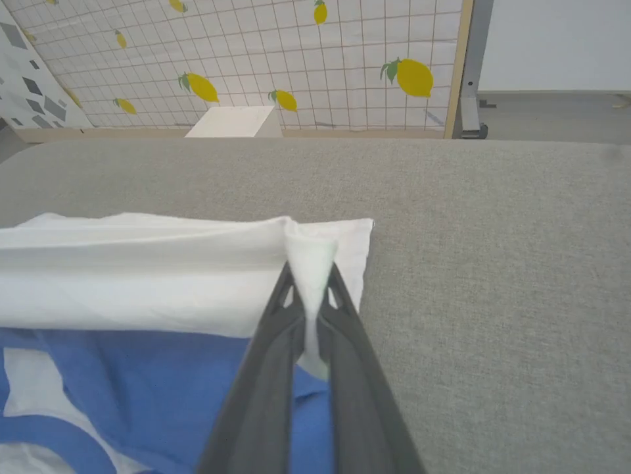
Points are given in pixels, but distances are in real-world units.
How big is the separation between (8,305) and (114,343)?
0.075m

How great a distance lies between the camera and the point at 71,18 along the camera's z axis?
0.864 metres

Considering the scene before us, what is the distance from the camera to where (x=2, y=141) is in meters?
1.558

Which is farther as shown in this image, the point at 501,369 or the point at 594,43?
the point at 594,43

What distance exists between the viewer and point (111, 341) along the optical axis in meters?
0.219

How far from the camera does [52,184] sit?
410 mm

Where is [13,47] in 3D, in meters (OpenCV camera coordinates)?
(-1.020, -0.642, 0.994)

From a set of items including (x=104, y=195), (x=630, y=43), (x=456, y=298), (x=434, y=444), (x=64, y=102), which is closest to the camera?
(x=434, y=444)

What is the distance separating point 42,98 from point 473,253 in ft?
5.195

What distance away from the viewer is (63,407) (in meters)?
0.201

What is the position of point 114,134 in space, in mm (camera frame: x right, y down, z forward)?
(-789, -402, 1218)

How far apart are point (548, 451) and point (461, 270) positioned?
0.107 m

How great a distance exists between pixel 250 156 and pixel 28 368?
0.281 metres

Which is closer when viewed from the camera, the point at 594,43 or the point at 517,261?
the point at 517,261

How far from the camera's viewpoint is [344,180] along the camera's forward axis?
313mm

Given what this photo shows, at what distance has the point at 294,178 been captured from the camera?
32.6 cm

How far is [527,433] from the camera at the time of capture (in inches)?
6.20

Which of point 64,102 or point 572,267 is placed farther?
point 64,102

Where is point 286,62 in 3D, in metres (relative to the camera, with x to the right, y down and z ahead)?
(-0.071, -0.442, 0.811)

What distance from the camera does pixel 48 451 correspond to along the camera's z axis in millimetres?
188

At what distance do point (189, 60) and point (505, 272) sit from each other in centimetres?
96.6

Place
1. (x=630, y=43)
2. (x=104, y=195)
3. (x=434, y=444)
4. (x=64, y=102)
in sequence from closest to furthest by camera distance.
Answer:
(x=434, y=444) → (x=104, y=195) → (x=630, y=43) → (x=64, y=102)

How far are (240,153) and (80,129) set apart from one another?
1.261 meters
